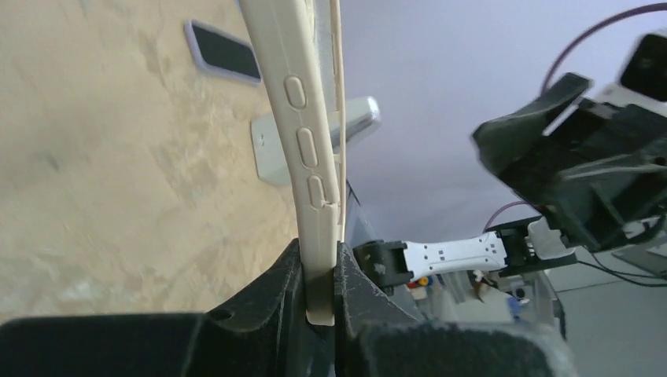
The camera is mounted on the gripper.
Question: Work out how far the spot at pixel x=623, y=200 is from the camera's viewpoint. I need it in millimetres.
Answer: 219 mm

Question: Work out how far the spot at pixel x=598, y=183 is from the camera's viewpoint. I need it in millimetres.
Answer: 201 mm

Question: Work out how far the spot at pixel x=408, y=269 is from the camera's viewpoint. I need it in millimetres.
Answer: 533 mm

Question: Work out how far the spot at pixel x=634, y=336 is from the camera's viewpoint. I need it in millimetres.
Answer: 2382 mm

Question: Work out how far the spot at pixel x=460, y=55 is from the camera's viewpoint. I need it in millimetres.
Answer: 639 mm

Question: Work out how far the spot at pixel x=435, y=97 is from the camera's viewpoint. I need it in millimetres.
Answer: 690 mm

